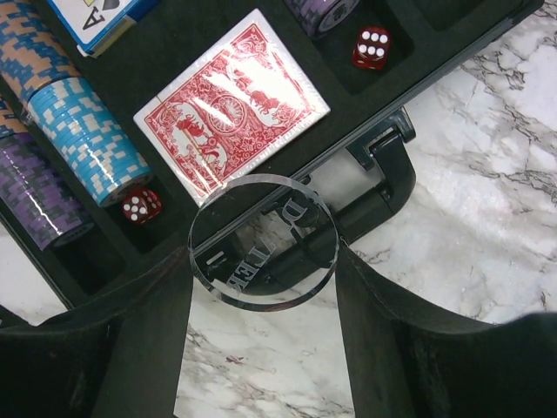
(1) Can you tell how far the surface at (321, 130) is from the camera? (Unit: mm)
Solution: 184 mm
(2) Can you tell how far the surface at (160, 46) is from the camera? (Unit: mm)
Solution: 189 mm
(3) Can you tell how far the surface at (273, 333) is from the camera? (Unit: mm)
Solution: 265 mm
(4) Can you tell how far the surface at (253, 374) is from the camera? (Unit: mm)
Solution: 273 mm
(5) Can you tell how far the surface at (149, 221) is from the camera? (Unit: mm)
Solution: 222 mm
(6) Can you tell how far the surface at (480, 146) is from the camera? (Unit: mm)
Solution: 225 mm
